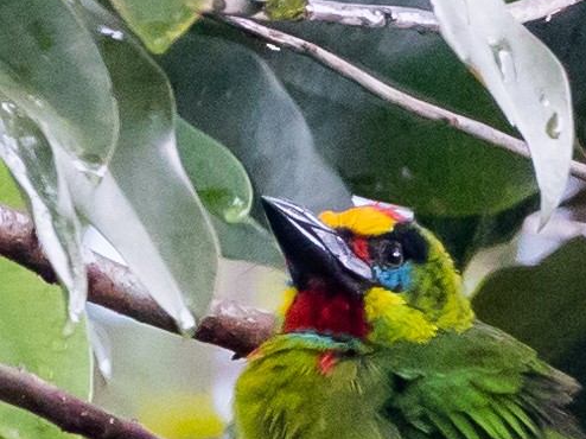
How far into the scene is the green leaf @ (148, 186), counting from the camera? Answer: That's 0.465 metres.
